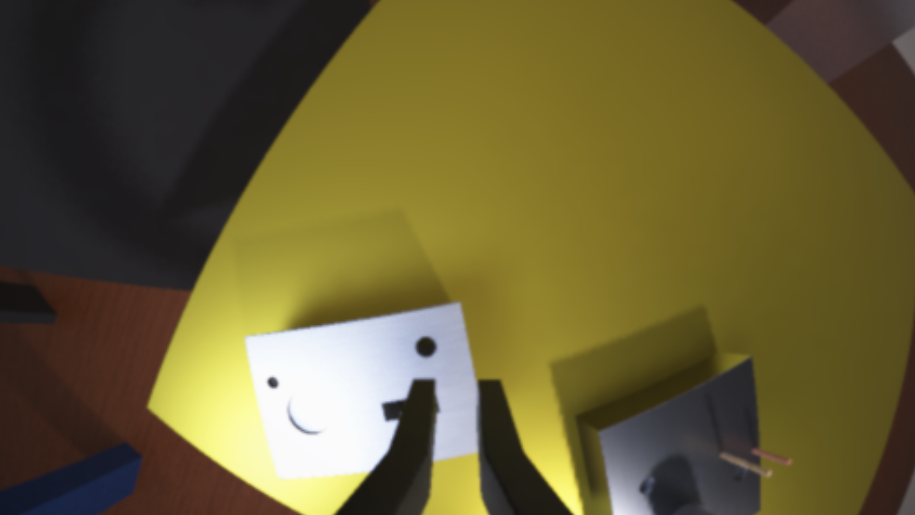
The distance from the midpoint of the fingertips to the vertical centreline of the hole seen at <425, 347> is 8 mm.
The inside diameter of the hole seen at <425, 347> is 15 mm.
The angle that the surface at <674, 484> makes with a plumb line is 90°.
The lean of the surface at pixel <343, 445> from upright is 90°.
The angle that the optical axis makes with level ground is 82°.
